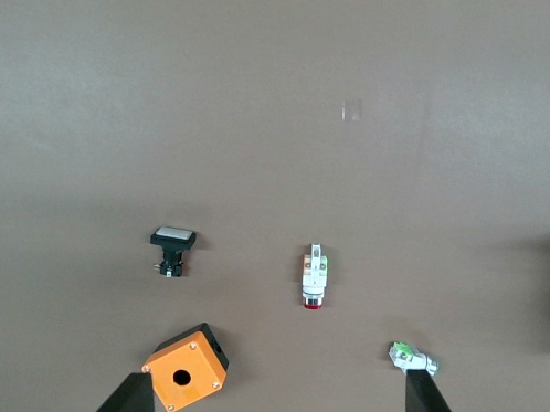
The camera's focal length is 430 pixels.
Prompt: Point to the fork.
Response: Not in frame

